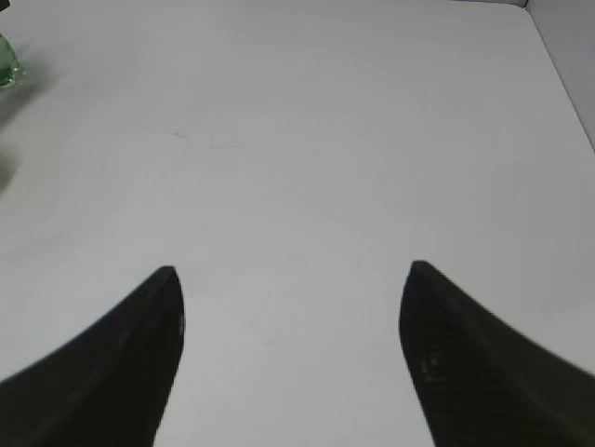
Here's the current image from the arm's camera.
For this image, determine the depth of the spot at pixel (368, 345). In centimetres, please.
32.4 centimetres.
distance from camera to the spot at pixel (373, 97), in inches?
19.2 inches.
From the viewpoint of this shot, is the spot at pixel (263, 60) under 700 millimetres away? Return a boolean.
True
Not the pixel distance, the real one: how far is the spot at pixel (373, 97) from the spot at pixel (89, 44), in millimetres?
333 millimetres.
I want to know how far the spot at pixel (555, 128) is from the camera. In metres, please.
0.464 metres.
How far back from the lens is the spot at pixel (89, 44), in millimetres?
533 millimetres.
